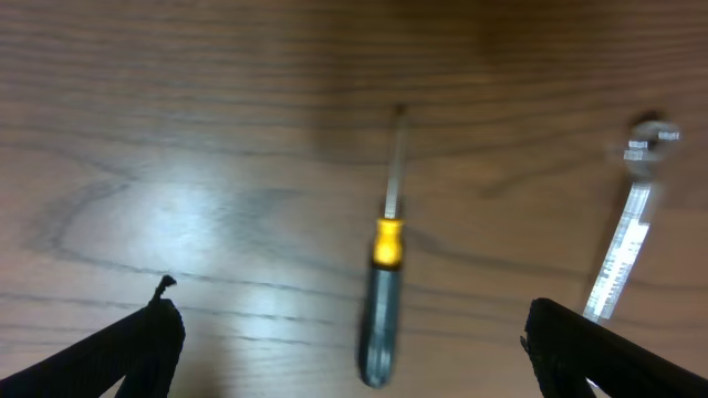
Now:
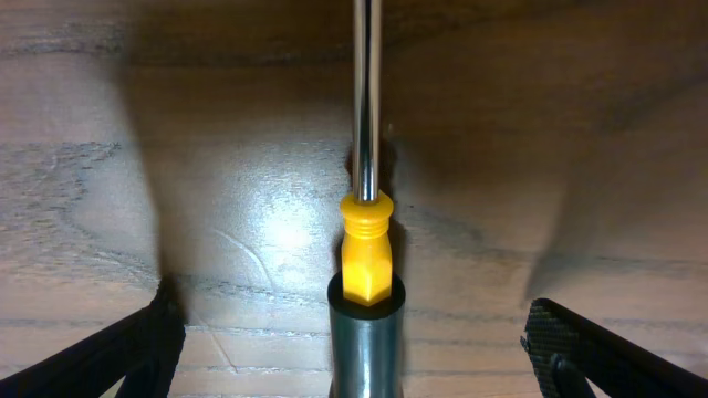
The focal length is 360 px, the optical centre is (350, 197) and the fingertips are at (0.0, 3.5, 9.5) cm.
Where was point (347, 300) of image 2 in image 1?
[377, 263]
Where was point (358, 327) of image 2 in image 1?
[382, 275]
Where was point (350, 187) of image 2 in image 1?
[379, 214]
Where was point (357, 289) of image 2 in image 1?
[383, 257]
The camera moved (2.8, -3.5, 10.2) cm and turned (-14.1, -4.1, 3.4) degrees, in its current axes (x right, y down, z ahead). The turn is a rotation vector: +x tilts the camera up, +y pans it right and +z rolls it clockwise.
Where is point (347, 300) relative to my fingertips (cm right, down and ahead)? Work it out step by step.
Same point in image 1: (377, 263)
Lens distortion: small
With the camera's turn undone = (377, 263) rotated by (14.1, 4.1, -3.4) degrees = (404, 171)
Disparity in y = 171 − 300 = -129 px
Pixels from centre = 171 − 197 = -26 px
Depth = (focal length × move down − pixels from centre × move ahead) / disparity = (360 × (-3.5) − (-26) × 10.2) / (-129) = (-1260 − (-265.2)) / (-129) = -994.8 / (-129) = 7.7 cm
Right of the camera = (x − centre x) × depth / focal length = (347 − 350) × 7.7 / 360 = -0.1 cm
Down from the camera = (y − centre y) × depth / focal length = (300 − 197) × 7.7 / 360 = 2.2 cm
From the fingertips = (right, down, depth) − fingertips = (-0.1, 2.2, 7.7) − (0.0, 3.5, 9.5) = (-0.1, -1.3, -1.8) cm
Would the fingertips close on that exact spot? no
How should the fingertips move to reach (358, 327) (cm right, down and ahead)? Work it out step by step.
Same point in image 1: (382, 275)
Lens distortion: small
With the camera's turn undone = (382, 275) rotated by (14.1, 4.1, -3.4) degrees = (409, 183)
Disparity in y = 183 − 327 = -144 px
Pixels from centre = 183 − 197 = -14 px
Depth = (focal length × move down − pixels from centre × move ahead) / disparity = (360 × (-3.5) − (-14) × 10.2) / (-144) = (-1260 − (-142.8)) / (-144) = -1117.2 / (-144) = 7.8 cm
Right of the camera = (x − centre x) × depth / focal length = (358 − 350) × 7.8 / 360 = 0.2 cm
Down from the camera = (y − centre y) × depth / focal length = (327 − 197) × 7.8 / 360 = 2.8 cm
From the fingertips = (right, down, depth) − fingertips = (0.2, 2.8, 7.8) − (0.0, 3.5, 9.5) = (0.2, -0.7, -1.7) cm
Would the fingertips close on that exact spot? maybe
